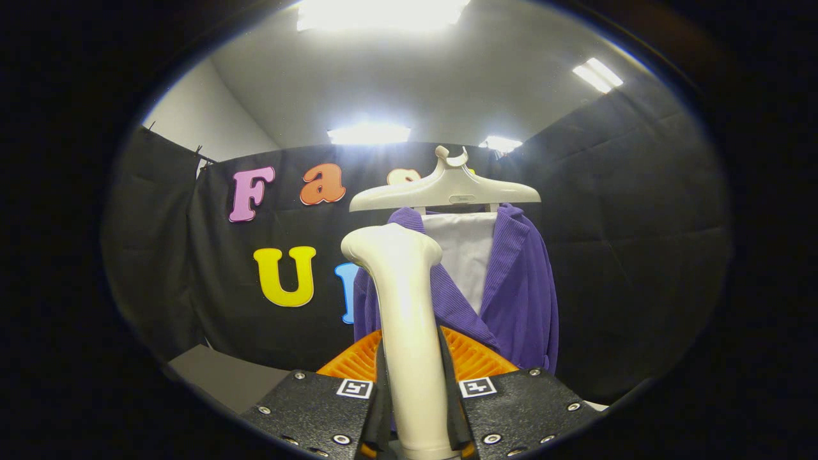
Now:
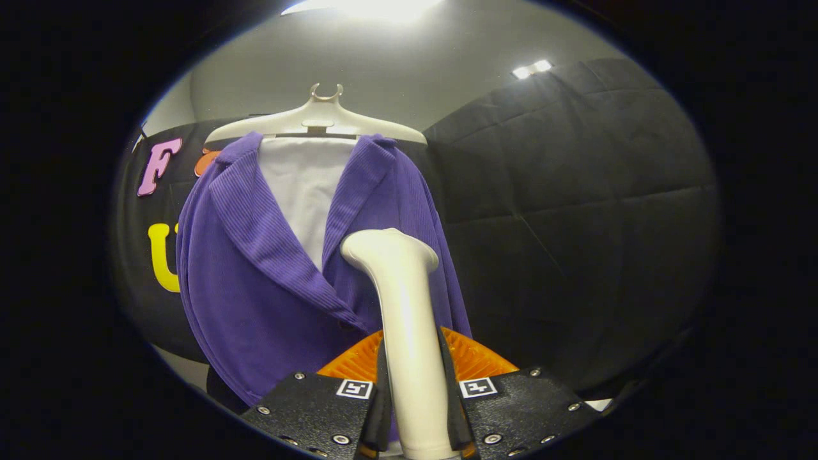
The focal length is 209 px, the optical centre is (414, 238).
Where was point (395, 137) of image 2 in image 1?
[517, 201]
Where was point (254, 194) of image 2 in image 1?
[433, 271]
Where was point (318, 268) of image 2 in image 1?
[478, 315]
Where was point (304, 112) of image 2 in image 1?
[442, 182]
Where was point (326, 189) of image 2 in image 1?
[480, 259]
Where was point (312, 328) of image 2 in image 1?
hidden
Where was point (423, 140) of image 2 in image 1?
[537, 199]
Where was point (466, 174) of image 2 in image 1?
[562, 198]
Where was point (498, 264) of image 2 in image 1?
[586, 283]
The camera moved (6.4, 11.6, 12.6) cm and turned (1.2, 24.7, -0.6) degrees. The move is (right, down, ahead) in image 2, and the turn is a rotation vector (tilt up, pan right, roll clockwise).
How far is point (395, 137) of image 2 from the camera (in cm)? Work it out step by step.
Same point in image 1: (517, 201)
Lens distortion: too large to triangulate
Depth by eye ≈ 31.8 cm
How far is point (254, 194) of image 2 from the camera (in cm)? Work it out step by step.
Same point in image 1: (433, 271)
Lens distortion: too large to triangulate
Depth by eye ≈ 16.9 cm
